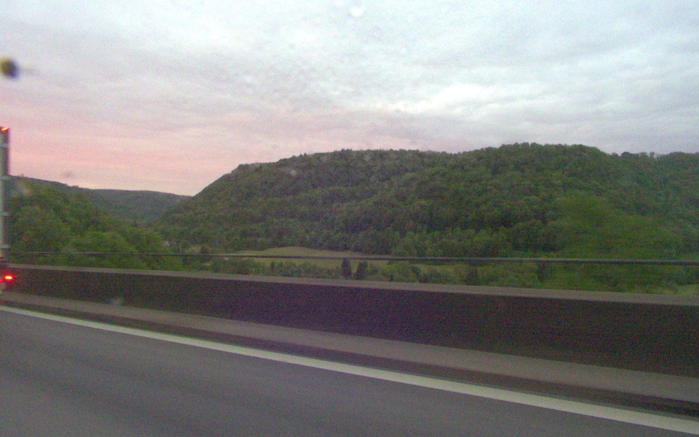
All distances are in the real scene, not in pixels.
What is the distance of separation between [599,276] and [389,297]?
28806 millimetres

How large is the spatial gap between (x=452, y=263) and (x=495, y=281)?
1.90ft

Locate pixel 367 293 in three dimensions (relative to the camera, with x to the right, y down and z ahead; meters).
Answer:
(0.26, 1.02, 5.98)

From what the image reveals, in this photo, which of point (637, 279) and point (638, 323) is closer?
point (638, 323)

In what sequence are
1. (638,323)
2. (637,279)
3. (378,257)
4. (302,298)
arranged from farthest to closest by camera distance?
(637,279), (302,298), (378,257), (638,323)

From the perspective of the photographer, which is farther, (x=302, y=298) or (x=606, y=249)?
(x=606, y=249)

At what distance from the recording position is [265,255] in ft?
23.6

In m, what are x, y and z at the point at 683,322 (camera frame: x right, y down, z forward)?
(3.28, 0.99, 4.30)

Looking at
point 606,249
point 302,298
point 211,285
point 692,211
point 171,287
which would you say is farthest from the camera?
point 606,249

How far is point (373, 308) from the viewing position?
5.95m

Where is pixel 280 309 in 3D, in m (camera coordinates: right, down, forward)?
(-1.12, 1.41, 6.74)

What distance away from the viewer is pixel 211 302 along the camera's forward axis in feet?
24.7

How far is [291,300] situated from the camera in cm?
664

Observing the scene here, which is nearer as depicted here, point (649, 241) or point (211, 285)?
point (211, 285)

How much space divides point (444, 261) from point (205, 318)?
4.45 metres

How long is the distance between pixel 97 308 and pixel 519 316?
27.3ft

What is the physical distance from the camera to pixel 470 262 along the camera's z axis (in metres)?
5.44

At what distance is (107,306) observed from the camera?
8948 millimetres

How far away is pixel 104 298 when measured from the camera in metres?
9.31

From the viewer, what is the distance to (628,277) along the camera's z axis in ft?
103

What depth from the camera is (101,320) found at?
26.5 ft

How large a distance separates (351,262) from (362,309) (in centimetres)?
77

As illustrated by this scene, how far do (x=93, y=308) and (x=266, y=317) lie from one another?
453 cm
